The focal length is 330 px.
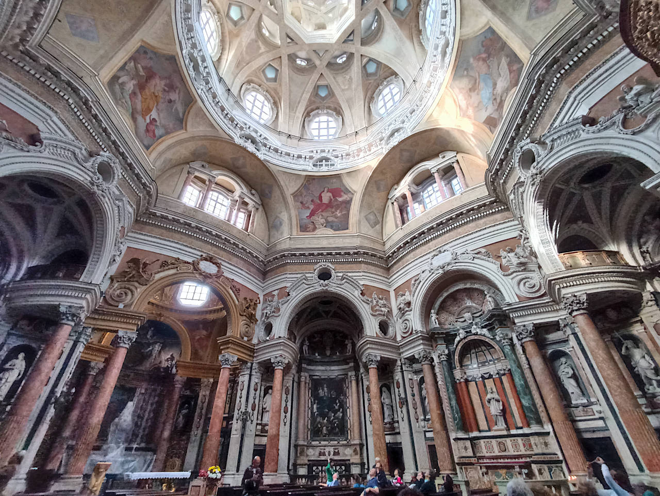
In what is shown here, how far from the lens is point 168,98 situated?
14016 mm

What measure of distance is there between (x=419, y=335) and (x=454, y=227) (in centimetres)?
498

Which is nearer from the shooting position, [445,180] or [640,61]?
[640,61]

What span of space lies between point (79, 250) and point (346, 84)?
18483 millimetres

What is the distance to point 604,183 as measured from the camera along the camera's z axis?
10820mm

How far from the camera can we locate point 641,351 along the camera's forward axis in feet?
31.7

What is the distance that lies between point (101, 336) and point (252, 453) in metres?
9.34

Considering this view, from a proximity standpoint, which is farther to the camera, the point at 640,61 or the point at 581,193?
the point at 581,193

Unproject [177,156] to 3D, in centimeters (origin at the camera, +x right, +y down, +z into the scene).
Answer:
(-725, -436, 1551)

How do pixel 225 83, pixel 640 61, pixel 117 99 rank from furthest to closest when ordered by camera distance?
pixel 225 83 → pixel 117 99 → pixel 640 61

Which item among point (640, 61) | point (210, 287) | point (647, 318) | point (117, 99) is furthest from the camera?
point (210, 287)

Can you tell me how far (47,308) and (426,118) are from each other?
673 inches

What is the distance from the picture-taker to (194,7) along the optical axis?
13.5 metres

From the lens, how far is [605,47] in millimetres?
8680

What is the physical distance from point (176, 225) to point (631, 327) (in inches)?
670

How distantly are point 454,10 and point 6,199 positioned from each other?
1784 centimetres

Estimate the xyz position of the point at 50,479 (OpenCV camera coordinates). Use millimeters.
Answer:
(-8286, 6866, 9648)

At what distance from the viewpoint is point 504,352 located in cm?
1177

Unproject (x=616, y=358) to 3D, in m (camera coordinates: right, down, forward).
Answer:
(8.88, 3.41, 10.08)

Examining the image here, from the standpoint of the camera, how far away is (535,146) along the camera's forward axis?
33.6 feet

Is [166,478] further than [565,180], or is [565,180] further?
[166,478]

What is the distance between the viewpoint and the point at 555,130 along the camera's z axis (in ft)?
31.4

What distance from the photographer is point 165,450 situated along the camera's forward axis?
1667 centimetres
